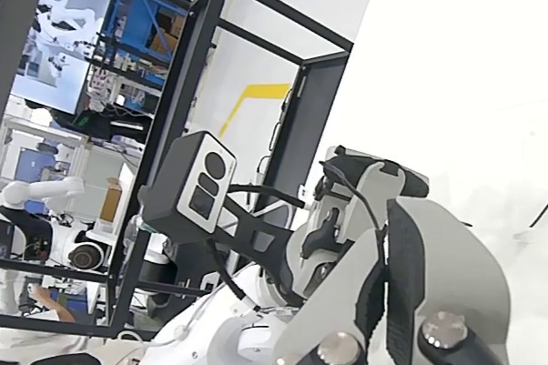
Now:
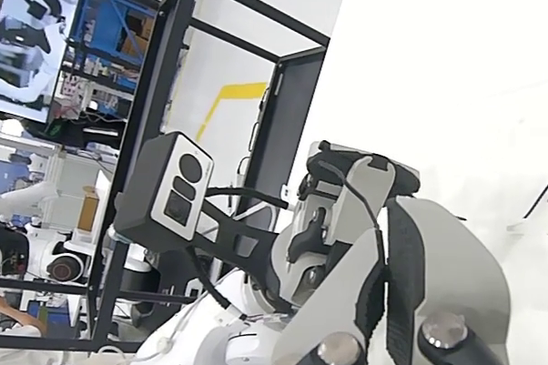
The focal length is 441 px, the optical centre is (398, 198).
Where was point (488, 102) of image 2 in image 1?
[501, 113]
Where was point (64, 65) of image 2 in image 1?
[94, 59]
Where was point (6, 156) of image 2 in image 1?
[34, 144]
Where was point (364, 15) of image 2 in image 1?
[386, 23]
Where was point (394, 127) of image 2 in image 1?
[410, 134]
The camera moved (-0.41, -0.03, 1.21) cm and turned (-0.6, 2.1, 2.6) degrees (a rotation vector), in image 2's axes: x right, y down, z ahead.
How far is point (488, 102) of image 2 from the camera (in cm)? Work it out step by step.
Same point in image 1: (501, 113)
Lens distortion: small
Corrected for the turn = (501, 113) rotated by (0.6, -2.1, -2.6) degrees = (480, 105)
Disparity in x = 480 − 488 = -8 px, too small to triangulate
Depth by eye ≈ 37.1 cm
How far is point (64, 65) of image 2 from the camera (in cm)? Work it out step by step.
Same point in image 1: (94, 59)
Lens distortion: too large to triangulate
Depth by eye ≈ 342.0 cm
